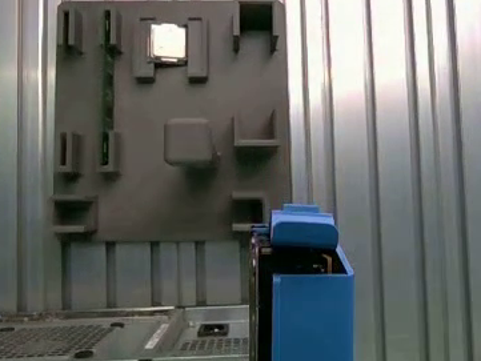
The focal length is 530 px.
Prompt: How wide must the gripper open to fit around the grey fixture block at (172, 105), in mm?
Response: 205mm

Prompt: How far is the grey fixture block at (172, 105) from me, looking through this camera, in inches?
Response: 18.4in

